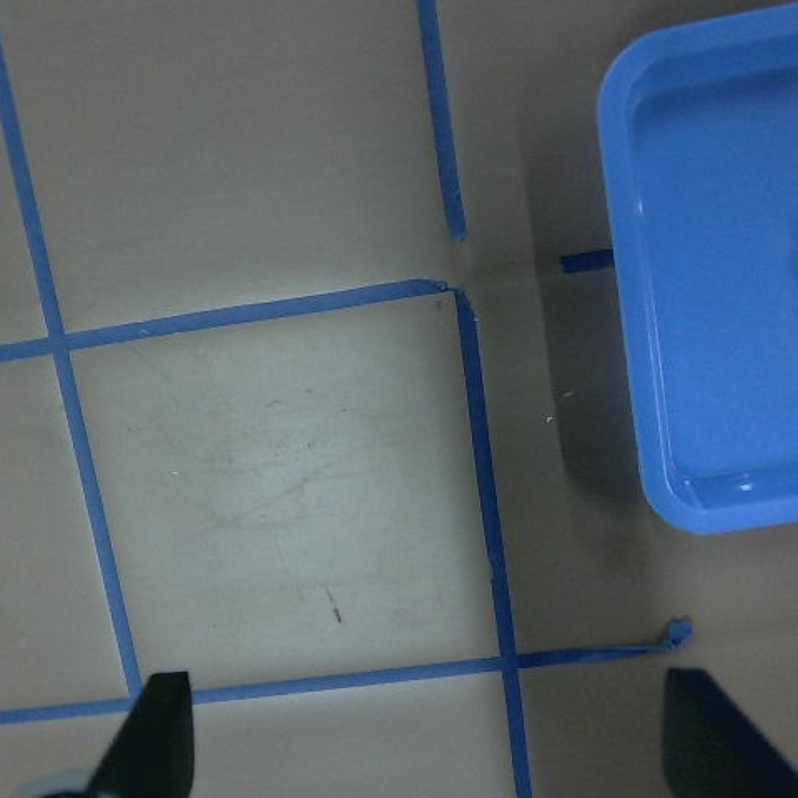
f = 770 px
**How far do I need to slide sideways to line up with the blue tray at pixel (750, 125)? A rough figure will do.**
19 centimeters right.

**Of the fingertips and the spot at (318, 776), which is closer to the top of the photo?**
The fingertips.

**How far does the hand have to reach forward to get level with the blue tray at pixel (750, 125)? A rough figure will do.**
28 centimeters.

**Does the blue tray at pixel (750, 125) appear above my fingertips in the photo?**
Yes.

